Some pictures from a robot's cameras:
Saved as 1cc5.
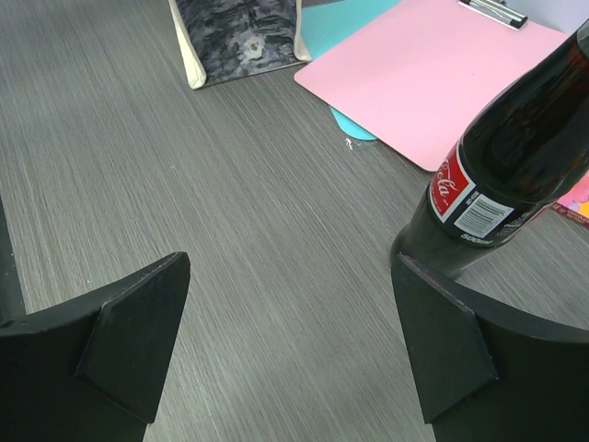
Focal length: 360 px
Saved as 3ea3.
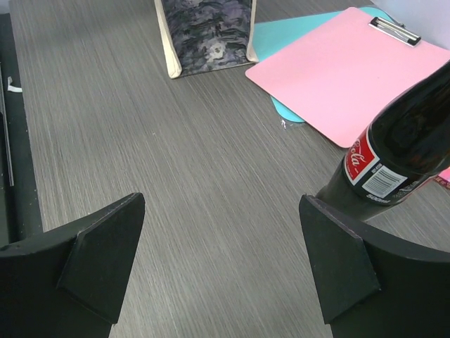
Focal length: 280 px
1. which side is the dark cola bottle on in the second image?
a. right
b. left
a
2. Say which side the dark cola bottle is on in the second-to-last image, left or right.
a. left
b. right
b
